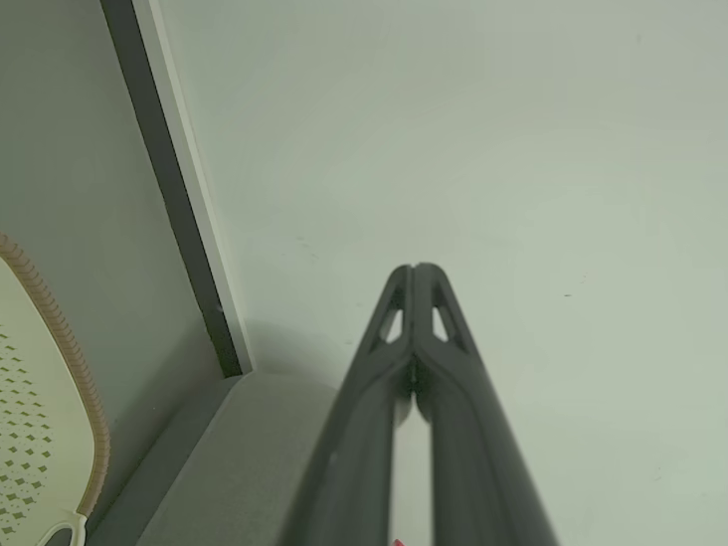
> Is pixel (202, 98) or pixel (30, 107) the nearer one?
Pixel (30, 107).
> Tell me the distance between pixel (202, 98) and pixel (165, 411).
~43.7 cm.
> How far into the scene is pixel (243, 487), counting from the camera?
~58.8 cm.
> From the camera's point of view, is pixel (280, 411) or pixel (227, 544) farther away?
Pixel (280, 411).
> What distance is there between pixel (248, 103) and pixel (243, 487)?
~45.0 cm.
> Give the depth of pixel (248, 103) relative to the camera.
~58.5 cm.
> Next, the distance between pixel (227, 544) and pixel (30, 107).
~49.2 cm.
